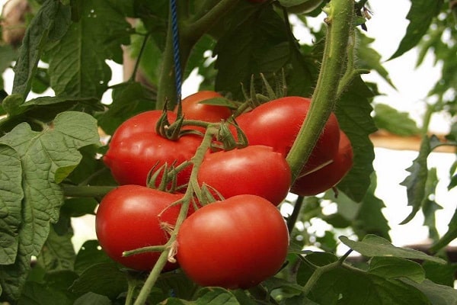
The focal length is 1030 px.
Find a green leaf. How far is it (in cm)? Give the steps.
Position in the image: (358, 136)
Opposite edges: (356, 78), (358, 200)
Apparent span = sqrt((358 - 356)^2 + (200 - 78)^2) = 122 px
Actual span ≈ 10.7 cm
Depth = focal length * actual span / apparent span = 1030 * 10.7 / 122 = 90.3 cm
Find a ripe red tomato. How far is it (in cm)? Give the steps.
Position in the image: (233, 242)
Opposite edges: (177, 257), (286, 229)
Apparent span = sqrt((286 - 177)^2 + (257 - 229)^2) = 113 px
Actual span ≈ 6.9 cm
Depth = focal length * actual span / apparent span = 1030 * 6.9 / 113 = 62.9 cm
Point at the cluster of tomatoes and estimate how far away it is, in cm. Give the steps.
Position in the image: (231, 178)
Opposite edges: (96, 226), (349, 149)
Apparent span = sqrt((349 - 96)^2 + (226 - 149)^2) = 264 px
Actual span ≈ 17.4 cm
Depth = focal length * actual span / apparent span = 1030 * 17.4 / 264 = 67.9 cm
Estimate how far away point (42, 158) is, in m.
0.71
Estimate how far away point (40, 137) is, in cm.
72.8
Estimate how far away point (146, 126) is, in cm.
75.3
